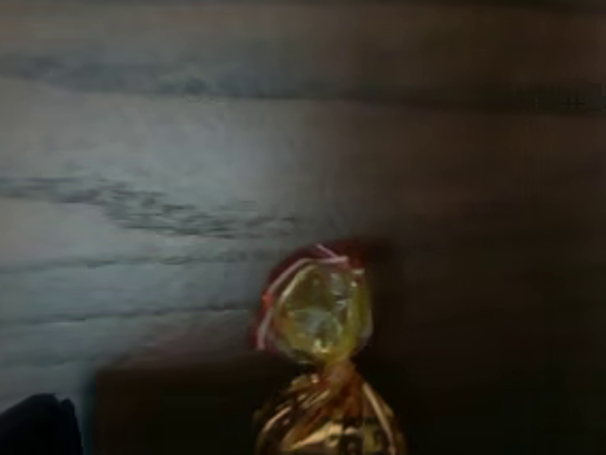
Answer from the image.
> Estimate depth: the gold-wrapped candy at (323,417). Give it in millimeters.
96 millimeters, roughly.
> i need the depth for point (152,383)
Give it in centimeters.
Depth: 10.7 centimeters.
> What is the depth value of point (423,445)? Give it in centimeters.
It's about 10.3 centimeters away.
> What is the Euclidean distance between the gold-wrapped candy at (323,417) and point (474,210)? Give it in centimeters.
Around 3.6 centimeters.
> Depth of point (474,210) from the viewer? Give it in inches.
4.0 inches.
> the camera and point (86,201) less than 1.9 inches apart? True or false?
false
